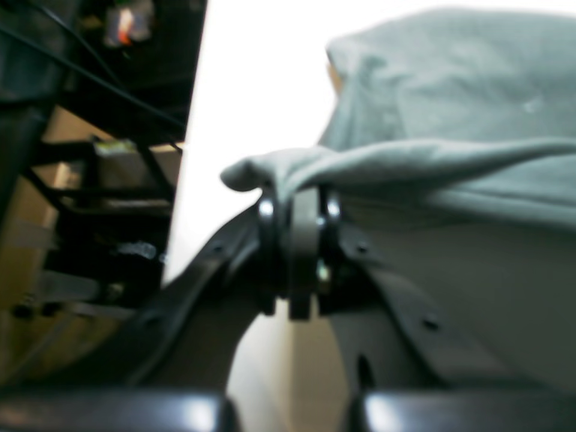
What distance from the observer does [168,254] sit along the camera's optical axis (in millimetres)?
382

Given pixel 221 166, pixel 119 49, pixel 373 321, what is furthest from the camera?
pixel 119 49

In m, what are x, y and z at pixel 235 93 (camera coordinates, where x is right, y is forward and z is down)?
(-0.066, 0.410, -0.153)

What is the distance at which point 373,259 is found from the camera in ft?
0.27

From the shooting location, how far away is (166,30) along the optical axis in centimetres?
86.7

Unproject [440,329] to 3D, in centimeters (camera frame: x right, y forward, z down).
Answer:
(2.9, 6.1, 2.2)

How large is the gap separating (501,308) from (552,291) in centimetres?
3.4

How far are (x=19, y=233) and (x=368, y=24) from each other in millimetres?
1240

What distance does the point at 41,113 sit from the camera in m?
0.41

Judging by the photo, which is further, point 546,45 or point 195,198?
point 195,198

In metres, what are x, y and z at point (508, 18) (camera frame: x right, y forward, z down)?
(0.206, 0.301, -0.184)

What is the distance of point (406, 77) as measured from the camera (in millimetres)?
302

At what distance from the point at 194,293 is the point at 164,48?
3.148 ft

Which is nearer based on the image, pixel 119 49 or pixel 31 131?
pixel 31 131

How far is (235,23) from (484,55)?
0.31 meters

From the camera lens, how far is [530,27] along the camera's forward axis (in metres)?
0.29

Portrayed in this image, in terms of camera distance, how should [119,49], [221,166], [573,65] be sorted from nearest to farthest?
[573,65] → [221,166] → [119,49]

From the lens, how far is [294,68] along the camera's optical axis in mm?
385

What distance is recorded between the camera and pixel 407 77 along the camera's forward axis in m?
0.30

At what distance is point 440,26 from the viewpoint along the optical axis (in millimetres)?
319

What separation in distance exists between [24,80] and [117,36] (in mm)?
614

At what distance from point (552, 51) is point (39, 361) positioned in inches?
69.19

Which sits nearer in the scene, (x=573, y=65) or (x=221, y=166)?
(x=573, y=65)
